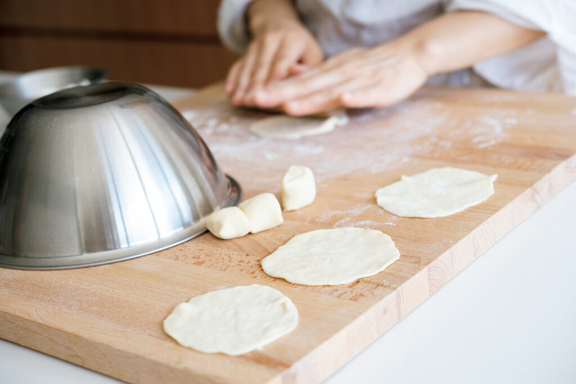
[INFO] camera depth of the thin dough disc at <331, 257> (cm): 58.8
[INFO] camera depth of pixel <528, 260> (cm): 62.1
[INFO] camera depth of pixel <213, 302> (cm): 55.7
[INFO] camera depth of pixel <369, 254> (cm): 58.5
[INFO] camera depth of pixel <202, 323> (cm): 54.0
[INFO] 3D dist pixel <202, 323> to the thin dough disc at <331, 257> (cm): 10.2
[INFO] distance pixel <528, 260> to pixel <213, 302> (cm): 22.7
